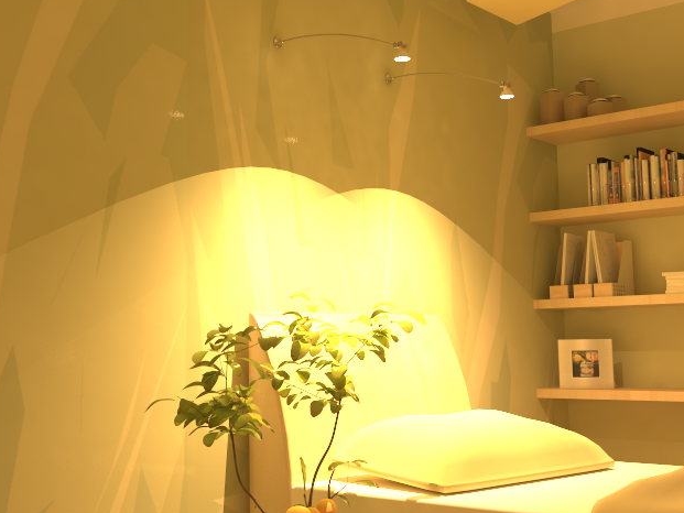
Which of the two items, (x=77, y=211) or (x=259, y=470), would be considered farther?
(x=259, y=470)

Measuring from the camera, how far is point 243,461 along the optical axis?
2.99 meters

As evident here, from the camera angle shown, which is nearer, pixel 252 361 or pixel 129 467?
pixel 252 361

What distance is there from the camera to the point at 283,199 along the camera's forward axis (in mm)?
3212

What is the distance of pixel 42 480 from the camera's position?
2442 mm

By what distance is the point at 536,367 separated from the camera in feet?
14.6

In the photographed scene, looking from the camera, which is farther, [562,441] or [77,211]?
[562,441]

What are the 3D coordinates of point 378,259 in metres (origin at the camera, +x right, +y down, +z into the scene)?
(0.13, 0.01, 3.59)

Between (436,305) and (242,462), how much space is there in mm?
1192

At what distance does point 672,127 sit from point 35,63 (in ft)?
9.74

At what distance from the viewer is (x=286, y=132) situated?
3246 mm

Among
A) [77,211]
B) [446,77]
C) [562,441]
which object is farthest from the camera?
[446,77]

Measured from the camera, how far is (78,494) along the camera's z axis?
8.28ft

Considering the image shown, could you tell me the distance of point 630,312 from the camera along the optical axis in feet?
14.7

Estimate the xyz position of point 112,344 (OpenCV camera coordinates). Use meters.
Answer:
(-0.62, 0.24, 2.64)

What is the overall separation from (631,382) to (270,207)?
2154 mm

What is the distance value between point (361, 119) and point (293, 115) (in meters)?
0.38

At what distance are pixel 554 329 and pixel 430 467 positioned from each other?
6.85 ft

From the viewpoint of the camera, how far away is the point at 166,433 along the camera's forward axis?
109 inches

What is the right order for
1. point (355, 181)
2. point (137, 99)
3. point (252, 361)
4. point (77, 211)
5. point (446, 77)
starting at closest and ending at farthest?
point (252, 361), point (77, 211), point (137, 99), point (355, 181), point (446, 77)

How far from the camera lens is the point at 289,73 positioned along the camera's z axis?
328cm

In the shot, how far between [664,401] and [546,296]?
69cm

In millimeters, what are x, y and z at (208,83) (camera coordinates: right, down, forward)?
(-410, -533, 2982)
